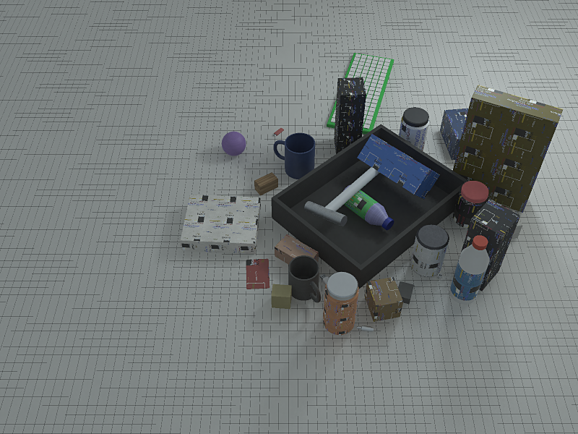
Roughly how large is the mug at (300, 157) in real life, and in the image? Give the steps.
Actual size ≈ 10.9 cm
Opposite edges: (288, 136), (309, 172)
Size in pixels = √((309 - 288)² + (172 - 136)²) = 42 px
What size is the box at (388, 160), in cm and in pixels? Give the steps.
Actual size ≈ 20.5 cm
Opposite edges: (364, 146), (432, 187)
Size in pixels = √((432 - 364)² + (187 - 146)²) = 79 px
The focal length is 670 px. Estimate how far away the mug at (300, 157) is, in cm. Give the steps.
Distance from the camera = focal length · actual size / size in pixels = 670 · 10.9 / 42 = 173.9 cm
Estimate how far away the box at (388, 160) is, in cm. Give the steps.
Distance from the camera = focal length · actual size / size in pixels = 670 · 20.5 / 79 = 173.9 cm
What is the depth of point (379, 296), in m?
1.46
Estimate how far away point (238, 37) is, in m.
2.21
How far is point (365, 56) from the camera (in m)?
2.12
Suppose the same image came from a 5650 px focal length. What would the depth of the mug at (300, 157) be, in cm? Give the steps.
Distance from the camera = focal length · actual size / size in pixels = 5650 · 10.9 / 42 = 1466.3 cm
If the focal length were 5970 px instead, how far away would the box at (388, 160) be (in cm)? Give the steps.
Distance from the camera = focal length · actual size / size in pixels = 5970 · 20.5 / 79 = 1549.2 cm
